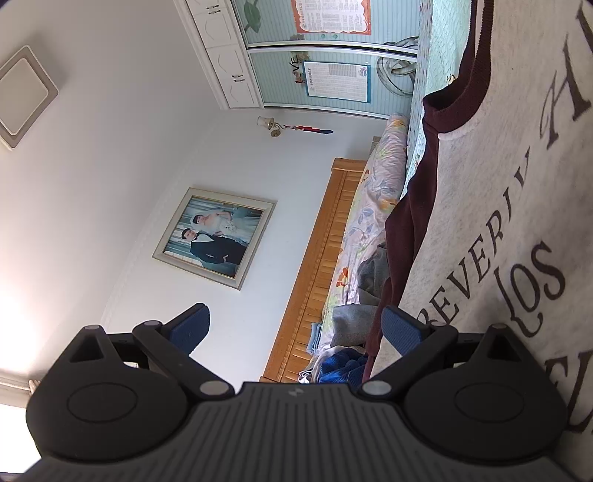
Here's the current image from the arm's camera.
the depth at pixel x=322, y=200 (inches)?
Somewhere near 76.4in.

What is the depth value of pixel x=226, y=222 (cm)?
Somewhere near 214.4cm.

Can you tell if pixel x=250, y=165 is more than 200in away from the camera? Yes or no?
no

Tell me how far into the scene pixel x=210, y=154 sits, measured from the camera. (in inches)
Estimated at 99.3in.

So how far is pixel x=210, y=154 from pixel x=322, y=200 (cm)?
Roughly 131.0cm in a straight line.

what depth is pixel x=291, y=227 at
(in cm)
205.5cm.

